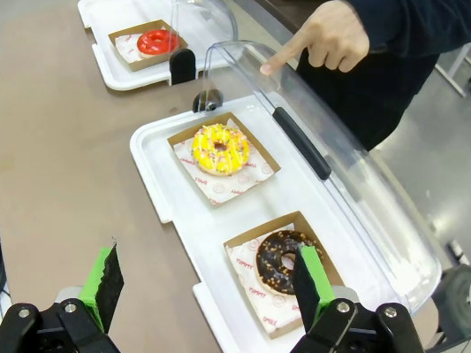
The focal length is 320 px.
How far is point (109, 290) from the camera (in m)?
0.12
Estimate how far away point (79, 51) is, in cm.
69.3
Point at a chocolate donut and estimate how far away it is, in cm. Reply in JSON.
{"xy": [281, 242], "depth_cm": 42.1}
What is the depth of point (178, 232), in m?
0.44
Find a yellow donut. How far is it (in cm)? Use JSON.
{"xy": [220, 147], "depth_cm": 51.1}
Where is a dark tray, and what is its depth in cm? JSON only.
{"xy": [291, 11], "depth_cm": 51.5}
